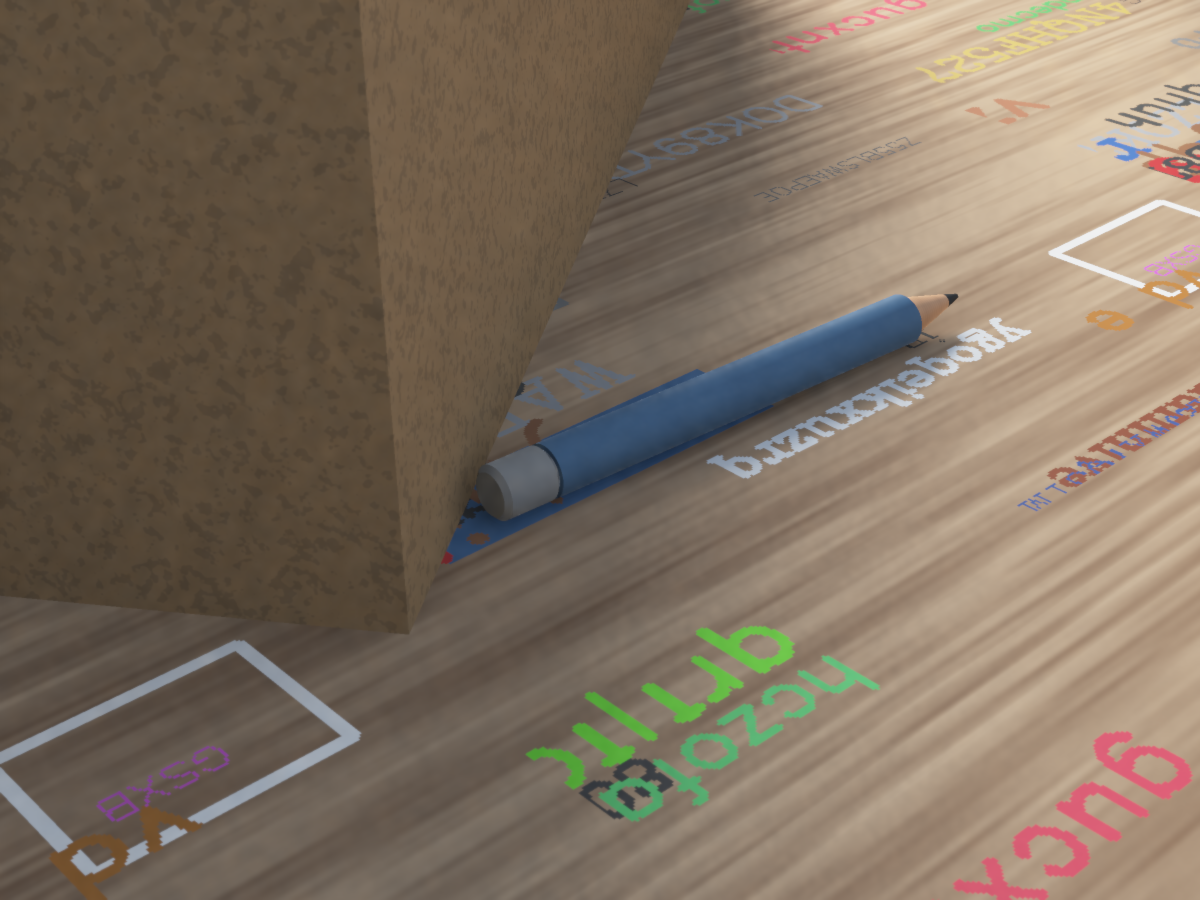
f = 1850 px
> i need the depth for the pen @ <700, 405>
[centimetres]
32.7 centimetres.
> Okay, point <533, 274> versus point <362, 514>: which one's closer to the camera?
It looks like point <362, 514> is nearer.
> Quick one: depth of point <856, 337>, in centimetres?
Point <856, 337> sits about 34.9 centimetres away.
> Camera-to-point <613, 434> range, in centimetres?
Its depth is about 31.7 centimetres.
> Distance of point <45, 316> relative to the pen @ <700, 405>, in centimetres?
About 11.6 centimetres.
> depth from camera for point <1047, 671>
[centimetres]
27.3 centimetres from the camera.
